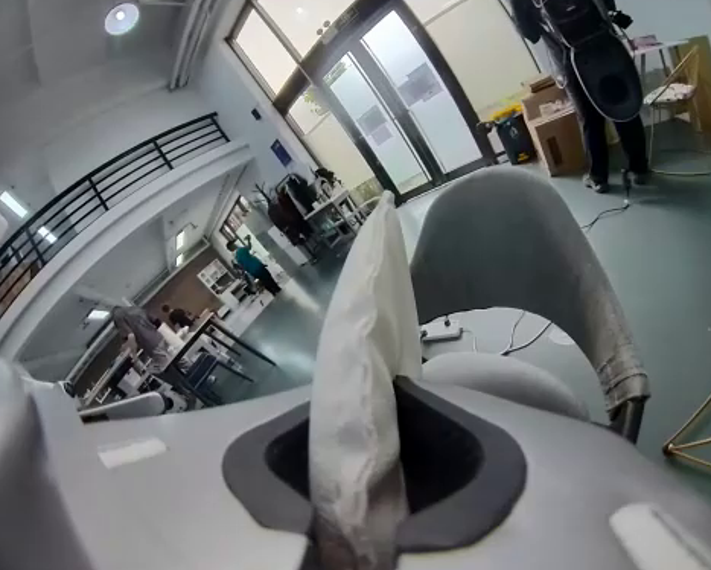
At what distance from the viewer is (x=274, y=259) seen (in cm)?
502.9

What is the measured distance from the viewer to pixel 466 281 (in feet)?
1.391

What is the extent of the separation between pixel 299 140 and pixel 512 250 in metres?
4.259

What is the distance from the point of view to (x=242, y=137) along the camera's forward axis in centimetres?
380.9

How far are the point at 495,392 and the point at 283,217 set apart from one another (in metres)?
3.943

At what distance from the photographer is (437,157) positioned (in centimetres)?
271.9

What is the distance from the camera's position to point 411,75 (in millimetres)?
2121

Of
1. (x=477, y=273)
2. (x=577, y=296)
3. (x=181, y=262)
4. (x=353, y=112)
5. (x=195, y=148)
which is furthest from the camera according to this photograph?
(x=181, y=262)

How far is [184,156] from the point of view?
3.373 metres

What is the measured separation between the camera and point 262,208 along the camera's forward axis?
14.137 ft

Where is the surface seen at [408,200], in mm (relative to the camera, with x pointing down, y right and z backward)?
(-1327, 821, -3388)

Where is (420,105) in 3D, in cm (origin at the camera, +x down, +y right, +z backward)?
(-226.8, 78.0, -234.5)

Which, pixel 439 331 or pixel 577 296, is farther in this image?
pixel 439 331

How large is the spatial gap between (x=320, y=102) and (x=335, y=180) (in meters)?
1.277

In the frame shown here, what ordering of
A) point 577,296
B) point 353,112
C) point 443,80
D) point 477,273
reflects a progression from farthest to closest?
point 353,112 → point 443,80 → point 477,273 → point 577,296

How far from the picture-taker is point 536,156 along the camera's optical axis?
1.815 meters

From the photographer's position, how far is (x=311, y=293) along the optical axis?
301.8cm

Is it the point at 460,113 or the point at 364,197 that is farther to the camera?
the point at 364,197

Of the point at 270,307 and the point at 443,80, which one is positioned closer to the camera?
the point at 443,80

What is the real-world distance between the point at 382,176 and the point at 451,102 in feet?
4.808

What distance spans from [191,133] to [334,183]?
10.186 feet

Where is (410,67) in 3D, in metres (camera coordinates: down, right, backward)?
(-2.635, 0.593, -2.056)

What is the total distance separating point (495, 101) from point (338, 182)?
8.037 feet
